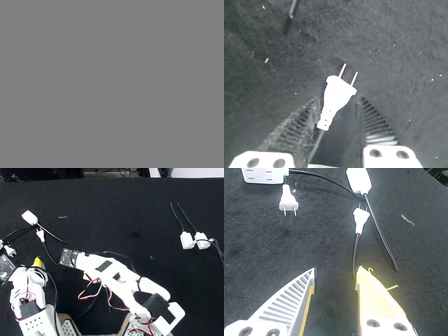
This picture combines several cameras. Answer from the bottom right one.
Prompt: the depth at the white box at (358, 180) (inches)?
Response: About 9.9 inches from the camera.

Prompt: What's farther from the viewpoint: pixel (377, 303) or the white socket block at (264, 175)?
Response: Farther: the white socket block at (264, 175)

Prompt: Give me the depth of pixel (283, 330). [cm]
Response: Estimated at 7.0 centimetres.

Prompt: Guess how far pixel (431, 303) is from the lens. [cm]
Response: Roughly 22.3 centimetres from the viewpoint.

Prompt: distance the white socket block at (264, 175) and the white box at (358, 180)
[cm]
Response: It comes to 13.9 centimetres.

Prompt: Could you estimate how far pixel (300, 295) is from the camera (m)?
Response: It's roughly 0.100 metres from the lens.

